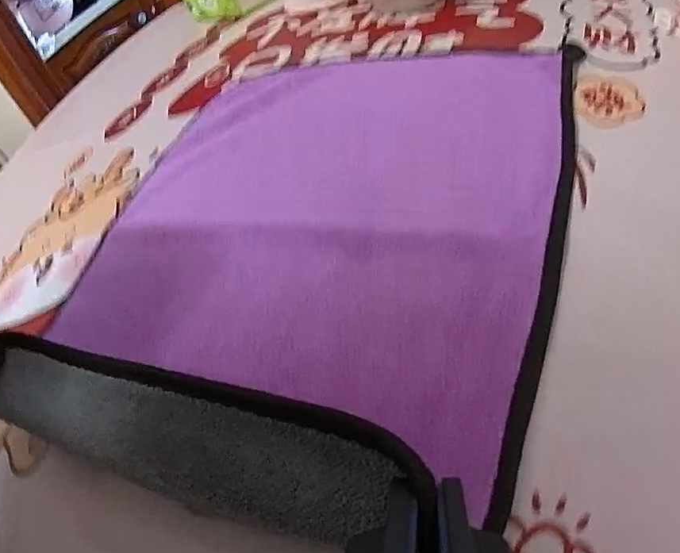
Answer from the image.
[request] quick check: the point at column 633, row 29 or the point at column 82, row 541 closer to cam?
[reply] the point at column 82, row 541
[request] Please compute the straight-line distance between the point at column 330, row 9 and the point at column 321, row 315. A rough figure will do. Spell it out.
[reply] four hundred millimetres
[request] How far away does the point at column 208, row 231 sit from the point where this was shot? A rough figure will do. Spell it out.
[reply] two hundred seventy-seven millimetres
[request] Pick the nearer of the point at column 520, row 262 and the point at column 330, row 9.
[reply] the point at column 520, row 262
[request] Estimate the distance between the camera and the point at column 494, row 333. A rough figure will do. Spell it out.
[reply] one hundred eighty-one millimetres
